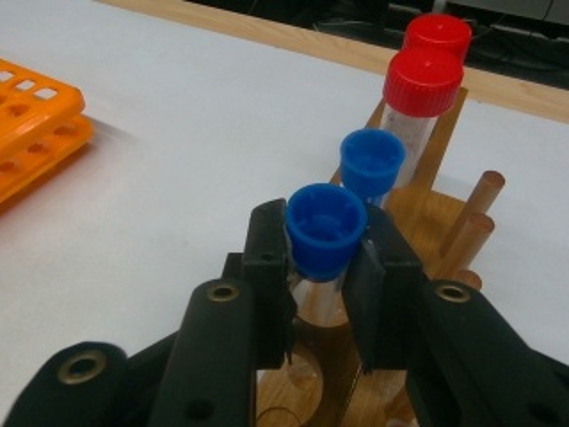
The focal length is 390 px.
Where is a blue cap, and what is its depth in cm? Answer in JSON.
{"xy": [326, 212], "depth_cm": 9.2}
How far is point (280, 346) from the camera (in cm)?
8.1
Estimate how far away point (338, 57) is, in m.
0.421
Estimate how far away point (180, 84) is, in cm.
35.0
